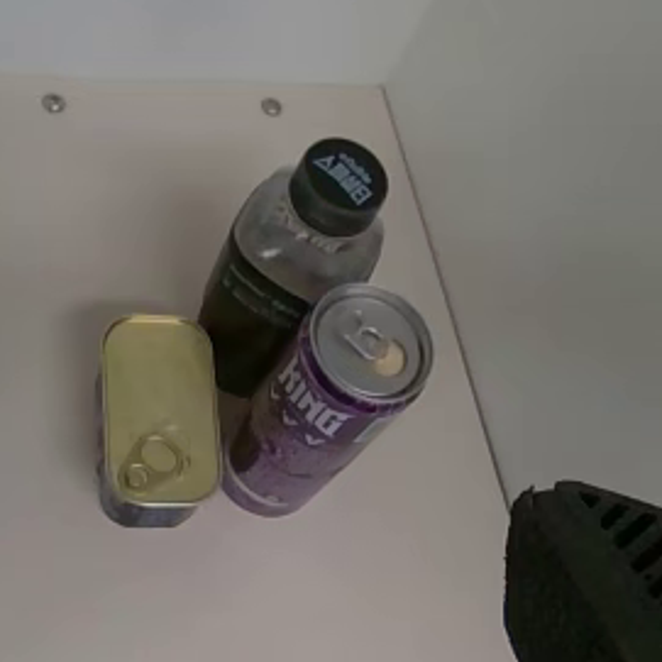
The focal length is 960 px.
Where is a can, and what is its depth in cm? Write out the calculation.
Pixel: (355, 367)
Opposite edges: (278, 369), (369, 440)
Apparent size = sqrt((369 - 278)^2 + (440 - 369)^2) = 115 px
Physical size ≈ 4.9 cm
Distance = focal length * physical size / apparent size = 960 * 4.9 / 115 = 40.9 cm
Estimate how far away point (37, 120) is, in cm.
56.9
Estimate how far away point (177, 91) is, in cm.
60.5
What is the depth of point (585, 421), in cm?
49.6
